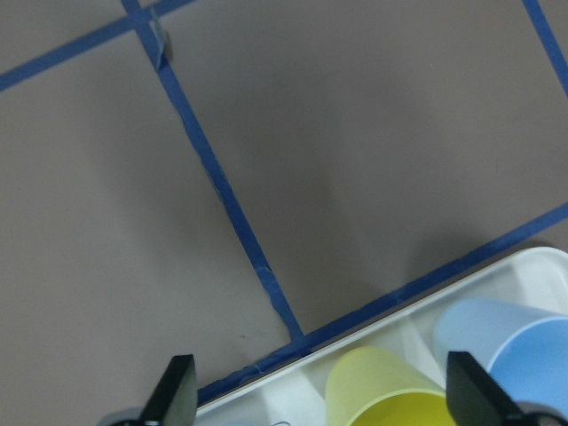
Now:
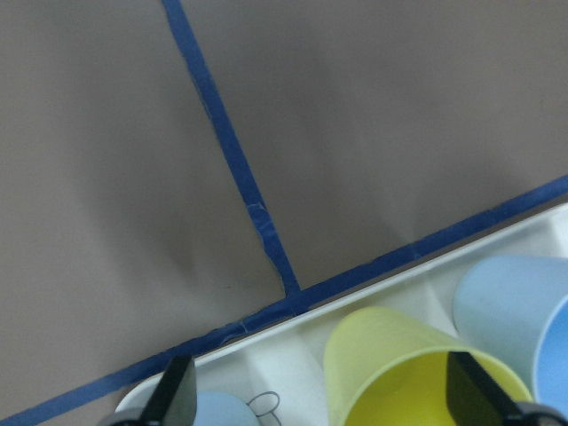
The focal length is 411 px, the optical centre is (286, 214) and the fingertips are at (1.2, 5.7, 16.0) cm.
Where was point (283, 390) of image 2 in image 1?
[293, 420]
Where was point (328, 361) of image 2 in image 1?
[329, 395]
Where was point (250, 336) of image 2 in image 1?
[264, 377]
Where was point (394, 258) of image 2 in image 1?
[380, 304]
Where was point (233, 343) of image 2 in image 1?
[250, 384]
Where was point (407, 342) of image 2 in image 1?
[393, 380]
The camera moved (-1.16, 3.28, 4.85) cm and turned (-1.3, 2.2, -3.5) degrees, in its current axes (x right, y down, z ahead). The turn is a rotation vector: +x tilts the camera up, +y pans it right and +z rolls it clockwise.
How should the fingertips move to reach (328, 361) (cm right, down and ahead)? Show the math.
Match in image 1: (329, 395)
Lens distortion: small
Corrected for the turn = (329, 395) rotated by (1.3, -2.2, 3.5) degrees = (302, 385)
Shift in x = 302 - 328 = -26 px
Pixels from centre = 302 - 286 = 16 px
Depth = (focal length * move right - pixels from centre * move ahead) / shift = (411 * (-1.16) - 16 * 4.85) / (-26) = (-476.76 - 77.6) / (-26) = -554.36 / (-26) = 21.3 cm
Right of the camera = (x - centre x) * depth / focal length = (328 - 286) * 21.3 / 411 = 2.2 cm
Down from the camera = (y - centre y) * depth / focal length = (361 - 214) * 21.3 / 411 = 7.6 cm
Offset = (right, down, depth) - fingertips = (2.2, 7.6, 21.3) - (1.2, 5.7, 16.0) = (1.0, 1.9, 5.3) cm
If I closed now, would that point be between the fingertips? no
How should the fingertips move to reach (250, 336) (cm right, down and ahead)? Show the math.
Match in image 1: (264, 377)
Lens distortion: small
Corrected for the turn = (264, 377) rotated by (1.3, -2.2, 3.5) degrees = (239, 365)
Shift in y = 365 - 336 = 29 px
Pixels from centre = 365 - 214 = 151 px
Depth = (focal length * move down - pixels from centre * move ahead) / shift = (411 * 3.28 - 151 * 4.85) / 29 = (1348.08 - 732.35) / 29 = 615.73 / 29 = 21.2 cm
Right of the camera = (x - centre x) * depth / focal length = (250 - 286) * 21.2 / 411 = -1.9 cm
Down from the camera = (y - centre y) * depth / focal length = (336 - 214) * 21.2 / 411 = 6.3 cm
Offset = (right, down, depth) - fingertips = (-1.9, 6.3, 21.2) - (1.2, 5.7, 16.0) = (-3.1, 0.6, 5.2) cm
If I closed now, would that point be between the fingertips? no
